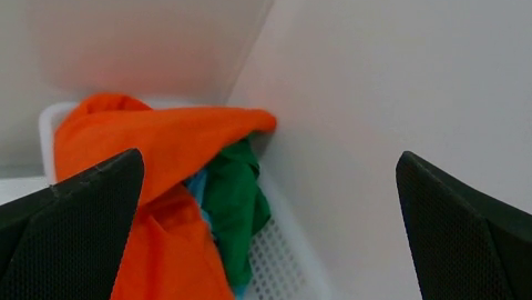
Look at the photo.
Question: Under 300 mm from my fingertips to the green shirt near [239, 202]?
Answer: No

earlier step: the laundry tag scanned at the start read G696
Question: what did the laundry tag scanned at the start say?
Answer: the laundry tag read G696.

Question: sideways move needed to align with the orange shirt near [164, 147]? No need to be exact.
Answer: Left 130 mm

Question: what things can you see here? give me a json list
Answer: ["orange cloth", "green cloth", "blue cloth", "white basket", "black gripper fingers"]

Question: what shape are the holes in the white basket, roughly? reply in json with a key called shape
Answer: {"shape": "small and roundish"}

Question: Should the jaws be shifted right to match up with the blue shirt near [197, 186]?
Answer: No

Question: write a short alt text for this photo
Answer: a gripper's view of bright, crumpled fabric piled in a white container.

